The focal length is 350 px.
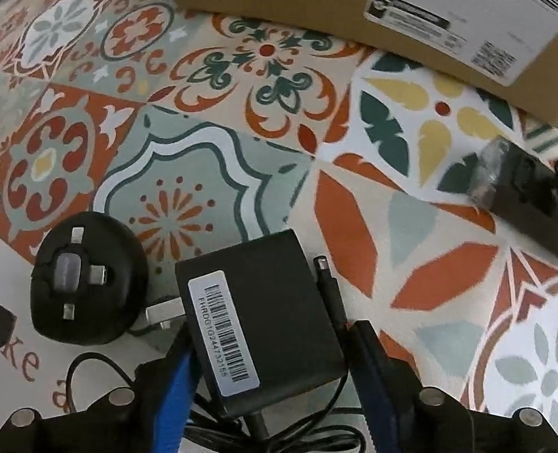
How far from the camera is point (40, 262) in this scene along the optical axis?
122 mm

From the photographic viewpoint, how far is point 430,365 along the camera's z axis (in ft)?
0.394

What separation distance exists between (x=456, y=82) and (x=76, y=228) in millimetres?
188

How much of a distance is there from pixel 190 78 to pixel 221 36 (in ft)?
0.110

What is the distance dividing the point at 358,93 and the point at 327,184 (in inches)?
1.96

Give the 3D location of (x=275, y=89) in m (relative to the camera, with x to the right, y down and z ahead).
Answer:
(-0.002, -0.066, 0.160)

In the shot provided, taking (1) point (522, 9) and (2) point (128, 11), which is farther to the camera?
(2) point (128, 11)

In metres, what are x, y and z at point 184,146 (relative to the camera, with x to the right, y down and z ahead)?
(-0.043, -0.037, 0.156)

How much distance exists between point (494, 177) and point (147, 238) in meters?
0.145

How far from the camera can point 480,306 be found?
4.86 inches

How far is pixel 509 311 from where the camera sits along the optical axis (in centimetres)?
12.1

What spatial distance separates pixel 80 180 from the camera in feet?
0.521

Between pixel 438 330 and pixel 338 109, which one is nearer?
pixel 438 330

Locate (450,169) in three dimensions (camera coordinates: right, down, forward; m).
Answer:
(0.075, -0.025, 0.140)

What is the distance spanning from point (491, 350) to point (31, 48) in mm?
355

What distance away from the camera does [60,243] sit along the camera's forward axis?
0.400ft

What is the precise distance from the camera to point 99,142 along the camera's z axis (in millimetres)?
163

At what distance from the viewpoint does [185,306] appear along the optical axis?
10.2cm

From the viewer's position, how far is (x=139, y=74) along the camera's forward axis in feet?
0.567

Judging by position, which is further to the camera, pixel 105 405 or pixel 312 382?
pixel 312 382

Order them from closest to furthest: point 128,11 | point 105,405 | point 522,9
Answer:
point 105,405, point 522,9, point 128,11

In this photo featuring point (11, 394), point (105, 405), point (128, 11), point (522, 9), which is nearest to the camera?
point (105, 405)

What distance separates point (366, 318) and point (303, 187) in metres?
0.059
